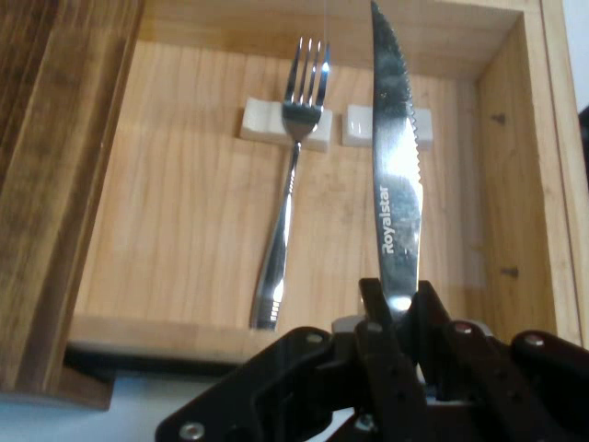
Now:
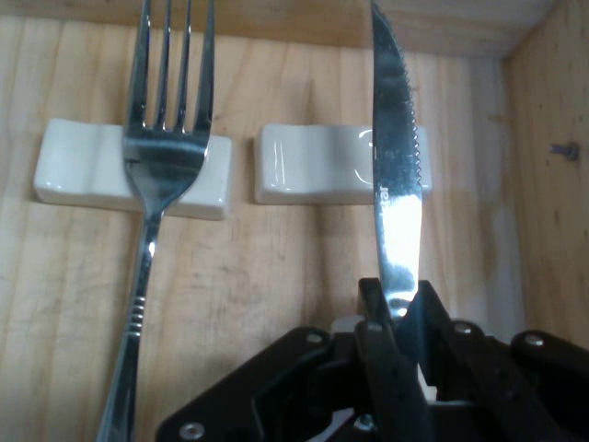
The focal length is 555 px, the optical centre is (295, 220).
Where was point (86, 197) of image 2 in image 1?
[263, 135]
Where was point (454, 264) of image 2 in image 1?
[444, 181]
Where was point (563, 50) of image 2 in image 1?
[501, 72]
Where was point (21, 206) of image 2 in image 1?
[231, 139]
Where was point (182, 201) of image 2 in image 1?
[308, 137]
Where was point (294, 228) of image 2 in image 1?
[362, 158]
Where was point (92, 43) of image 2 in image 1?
[261, 66]
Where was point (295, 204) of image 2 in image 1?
[362, 146]
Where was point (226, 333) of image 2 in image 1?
[328, 204]
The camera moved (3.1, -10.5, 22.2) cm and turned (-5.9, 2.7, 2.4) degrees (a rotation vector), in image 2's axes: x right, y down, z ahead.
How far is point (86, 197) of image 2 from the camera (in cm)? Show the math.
In image 1: (263, 135)
Lens distortion: small
Without the rotation = (263, 135) rotated by (5.9, -2.7, -2.4) degrees = (231, 77)
Disparity in x = 231 − 86 = 145 px
Pixels from centre = 231 − 295 = -64 px
Depth = (focal length × move right − pixels from centre × move ahead) ÷ disparity = (555 × 3.1 − (-64) × 22.2) ÷ 145 = (1720.5 − (-1420.8)) ÷ 145 = 3141.3 ÷ 145 = 21.7 cm
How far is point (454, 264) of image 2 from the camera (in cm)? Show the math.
In image 1: (444, 181)
Lens distortion: small
Without the rotation = (444, 181) rotated by (5.9, -2.7, -2.4) degrees = (415, 118)
Disparity in y = 118 − 264 = -146 px
Pixels from centre = 118 − 220 = -102 px
Depth = (focal length × move down − pixels from centre × move ahead) ÷ disparity = (555 × (-10.5) − (-102) × 22.2) ÷ (-146) = (-5827.5 − (-2264.4)) ÷ (-146) = -3563.1 ÷ (-146) = 24.4 cm
